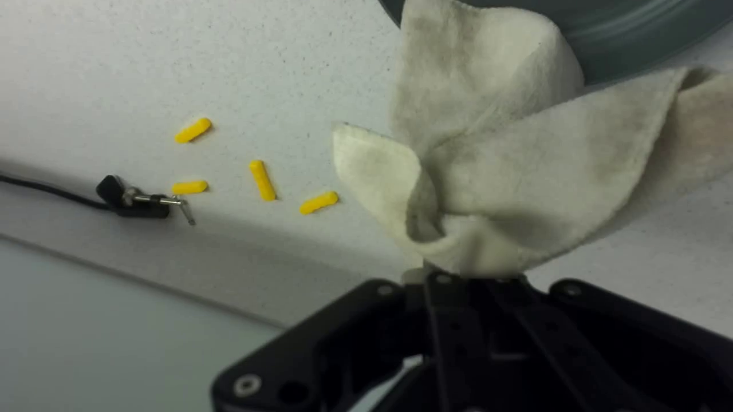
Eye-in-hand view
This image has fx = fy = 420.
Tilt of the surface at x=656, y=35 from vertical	82°
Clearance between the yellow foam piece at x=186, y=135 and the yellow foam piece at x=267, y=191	59 mm
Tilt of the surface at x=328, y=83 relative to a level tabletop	0°
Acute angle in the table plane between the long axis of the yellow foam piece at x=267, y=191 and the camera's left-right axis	75°
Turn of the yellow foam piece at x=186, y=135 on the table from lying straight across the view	31°
